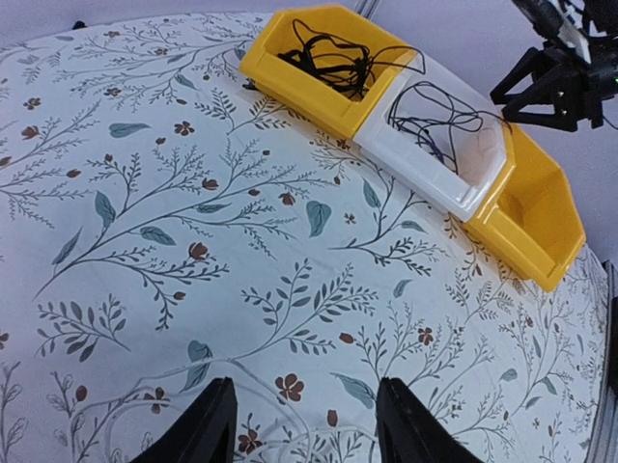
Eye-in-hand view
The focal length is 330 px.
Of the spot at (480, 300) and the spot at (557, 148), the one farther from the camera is the spot at (557, 148).
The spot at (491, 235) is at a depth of 25.6 cm.
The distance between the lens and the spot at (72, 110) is 20.8 cm.
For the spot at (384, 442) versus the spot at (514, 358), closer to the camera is the spot at (384, 442).
